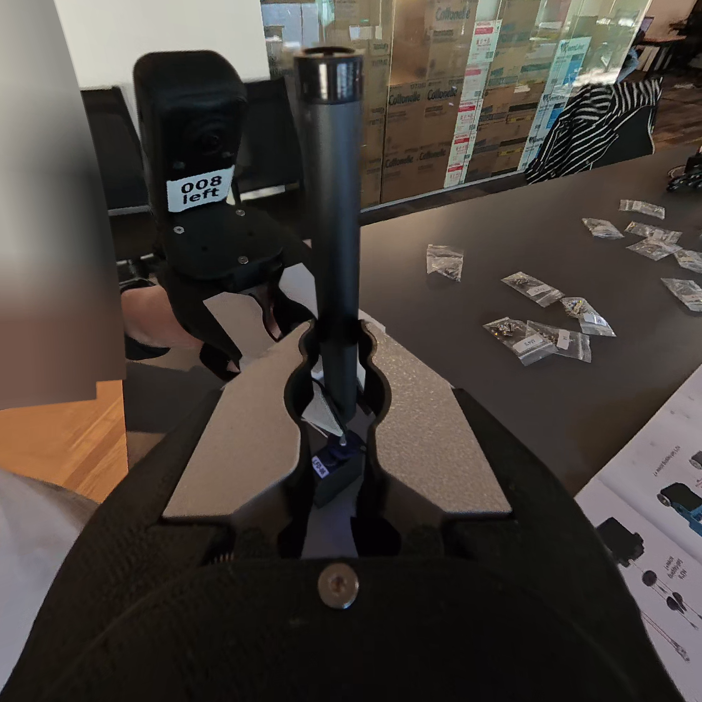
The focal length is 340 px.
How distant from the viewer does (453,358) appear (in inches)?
13.22

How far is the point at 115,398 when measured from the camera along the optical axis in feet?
5.098

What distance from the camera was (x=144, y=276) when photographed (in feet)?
6.228

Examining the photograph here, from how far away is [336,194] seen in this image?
97 mm

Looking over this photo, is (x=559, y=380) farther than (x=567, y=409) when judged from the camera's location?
Yes

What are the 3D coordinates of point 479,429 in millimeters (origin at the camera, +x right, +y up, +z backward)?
(31, -19, -83)

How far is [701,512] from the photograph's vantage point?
9.09 inches

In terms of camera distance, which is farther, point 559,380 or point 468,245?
point 468,245

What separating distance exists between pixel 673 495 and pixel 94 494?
163.4 centimetres

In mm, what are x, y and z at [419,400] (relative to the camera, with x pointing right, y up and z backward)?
(18, -13, -92)

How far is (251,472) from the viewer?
0.234 feet

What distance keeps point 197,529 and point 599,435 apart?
1.048 feet

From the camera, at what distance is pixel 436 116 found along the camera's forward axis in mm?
2721

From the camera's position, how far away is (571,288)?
1.373ft

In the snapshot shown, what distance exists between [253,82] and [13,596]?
7.759 ft

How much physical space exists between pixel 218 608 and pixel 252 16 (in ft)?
8.282

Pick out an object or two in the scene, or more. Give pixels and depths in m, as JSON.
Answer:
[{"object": "screwdriver", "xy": [335, 220], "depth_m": 0.101}]

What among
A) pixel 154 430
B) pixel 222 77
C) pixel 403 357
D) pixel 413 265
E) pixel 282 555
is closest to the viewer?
pixel 403 357
